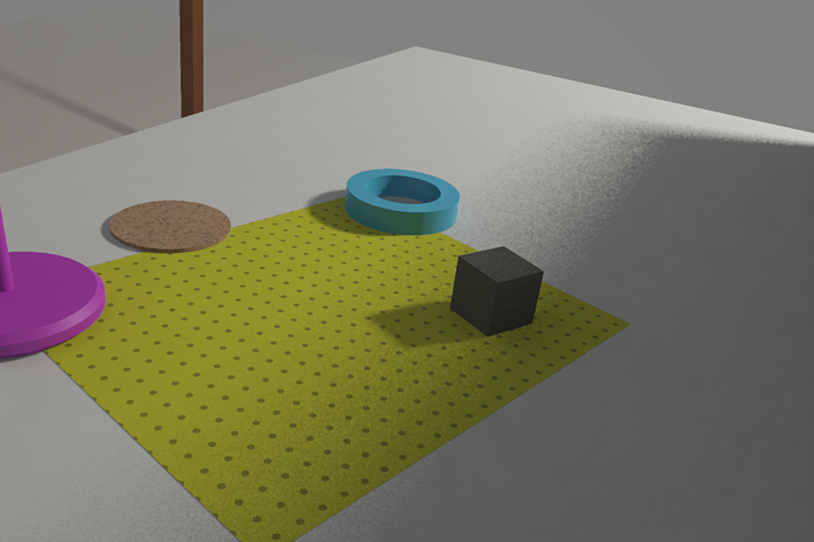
real distance the coaster at (170, 226) to the cube at (496, 290):
0.304 m
spatial distance the spot at (367, 161) to the spot at (6, 261):
0.460 m
true distance the spot at (616, 130) to the spot at (359, 206):
0.561 m
the cube at (496, 290) vs the spot at (616, 130) farther:
the spot at (616, 130)
closest between the coaster at (170, 226) and the spot at (6, 261):
the spot at (6, 261)
the spot at (359, 206) camera depth:
0.754 m
